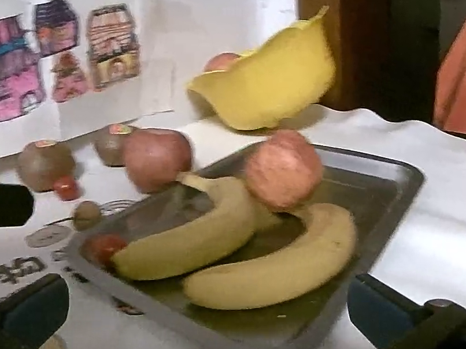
Quick question, how long is the yellow bowl in meters? Roughly is fine.

Roughly 0.17 metres.

In terms of depth, which comes first from the camera: the banana located at (278, 277) or the metal tray?

The banana is nearer.

Depth estimate for the yellow bowl, please. In meters, please. Roughly is fine.

I'd estimate 0.49 metres.

